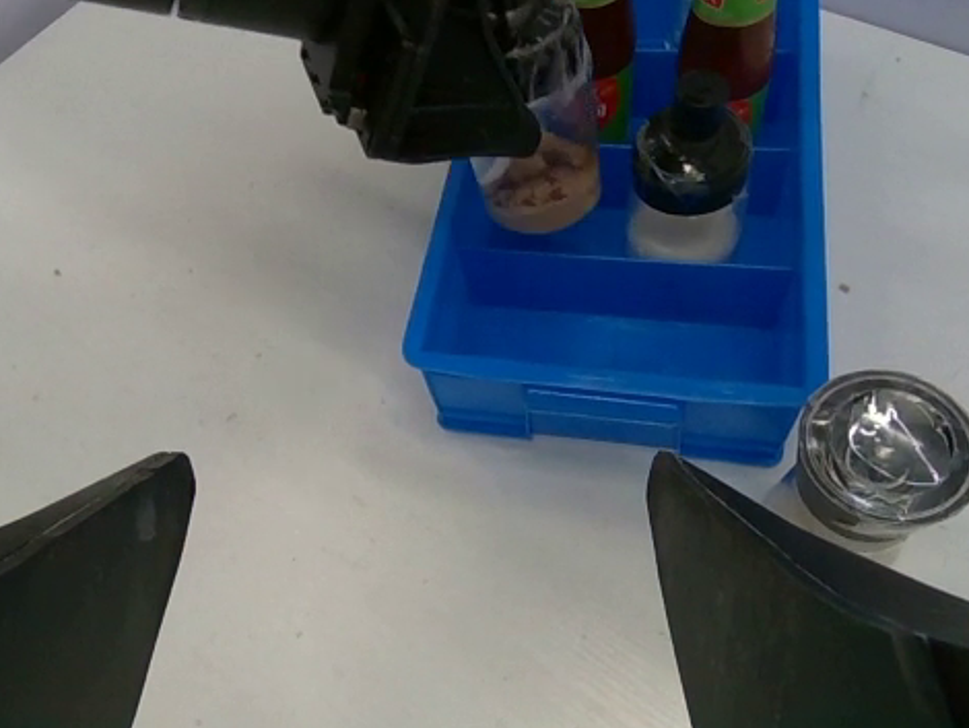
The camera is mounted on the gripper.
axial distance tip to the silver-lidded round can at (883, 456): 8 cm
